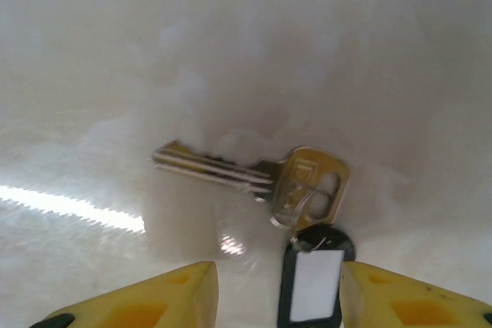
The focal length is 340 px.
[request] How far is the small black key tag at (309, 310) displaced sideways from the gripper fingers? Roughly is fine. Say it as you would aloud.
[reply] right ten millimetres
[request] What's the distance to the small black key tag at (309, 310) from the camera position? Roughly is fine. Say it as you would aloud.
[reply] one hundred fifteen millimetres
